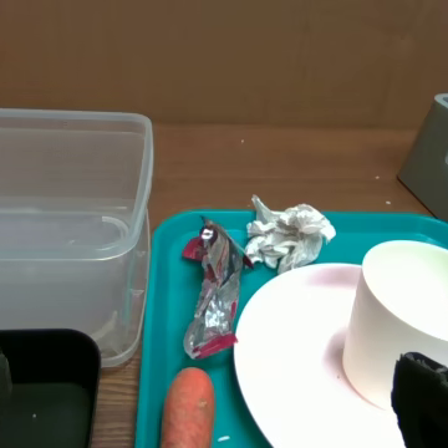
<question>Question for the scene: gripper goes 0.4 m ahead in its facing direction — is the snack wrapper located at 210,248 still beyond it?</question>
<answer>no</answer>
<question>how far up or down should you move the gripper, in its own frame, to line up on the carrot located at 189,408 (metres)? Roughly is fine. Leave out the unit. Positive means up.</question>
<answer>-0.12</answer>
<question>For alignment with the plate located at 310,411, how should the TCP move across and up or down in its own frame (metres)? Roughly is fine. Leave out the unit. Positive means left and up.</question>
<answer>[-0.07, -0.14]</answer>
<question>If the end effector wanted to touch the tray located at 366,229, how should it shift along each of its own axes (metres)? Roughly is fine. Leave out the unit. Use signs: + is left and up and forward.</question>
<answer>[-0.16, -0.11, 0.29]</answer>
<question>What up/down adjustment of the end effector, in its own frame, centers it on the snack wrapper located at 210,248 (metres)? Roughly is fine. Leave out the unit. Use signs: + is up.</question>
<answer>-0.07</answer>
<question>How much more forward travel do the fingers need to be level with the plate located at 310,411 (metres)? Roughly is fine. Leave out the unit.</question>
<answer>0.10</answer>
